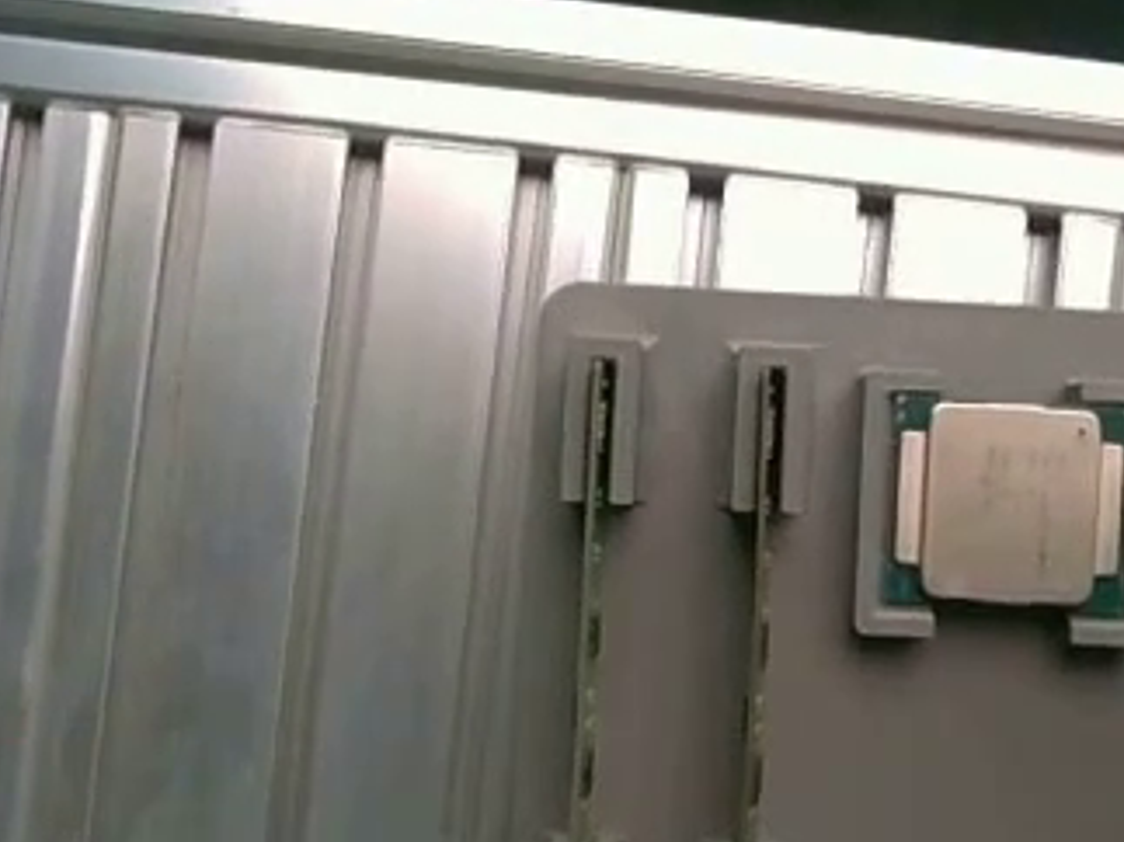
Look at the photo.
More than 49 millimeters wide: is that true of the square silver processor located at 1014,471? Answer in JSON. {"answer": false}
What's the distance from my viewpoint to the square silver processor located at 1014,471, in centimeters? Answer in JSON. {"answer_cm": 29.7}
